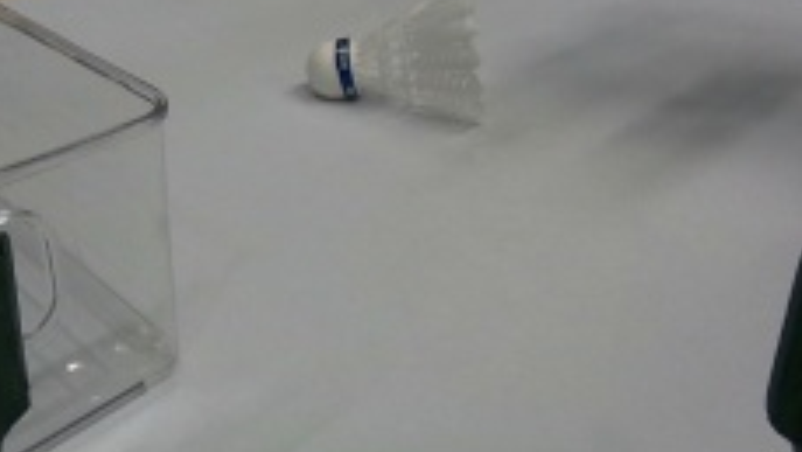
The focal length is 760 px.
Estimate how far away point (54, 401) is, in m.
0.181
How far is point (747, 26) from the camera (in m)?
0.477
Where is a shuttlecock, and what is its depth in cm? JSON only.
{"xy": [408, 57], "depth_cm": 34.1}
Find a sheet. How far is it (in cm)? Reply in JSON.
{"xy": [460, 397], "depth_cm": 20.8}
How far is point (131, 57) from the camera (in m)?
0.375
